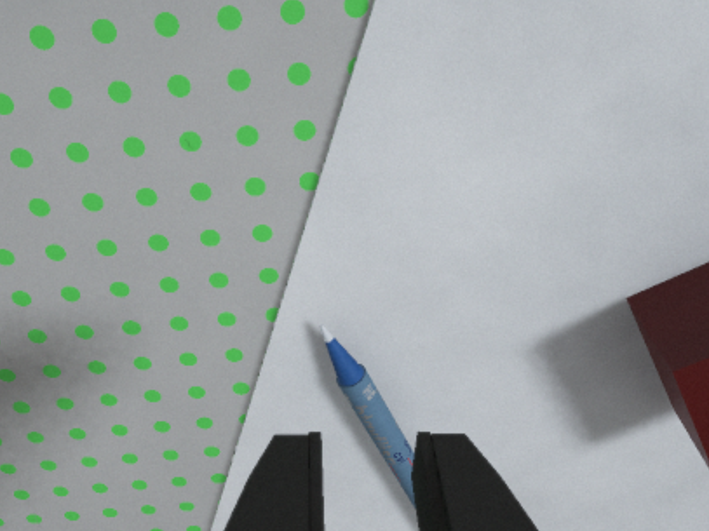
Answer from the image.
Tell me the distance between the camera and the pen at 371,411. Roughly is fine. -> The pen at 371,411 sits about 25 cm away.
Tell me the distance between the camera and the spot at 603,453. Roughly is fine. -> The spot at 603,453 sits about 29 cm away.
Tell me the distance between the camera and the spot at 570,173. Roughly is fine. -> The spot at 570,173 sits about 22 cm away.
Tell me the distance between the camera and the spot at 587,441. Roughly is fine. -> The spot at 587,441 sits about 28 cm away.
Tell me the distance between the camera and the spot at 690,141. Roughly is fine. -> The spot at 690,141 sits about 21 cm away.
Tell me the distance between the camera and the spot at 100,199. Roughly is fine. -> The spot at 100,199 sits about 21 cm away.
Estimate the distance that separates the pen at 371,411 and the spot at 570,173. Roughly is fine. -> approx 10 cm
Report the depth value at the spot at 446,371. Roughly is fine. -> 26 cm from the camera.
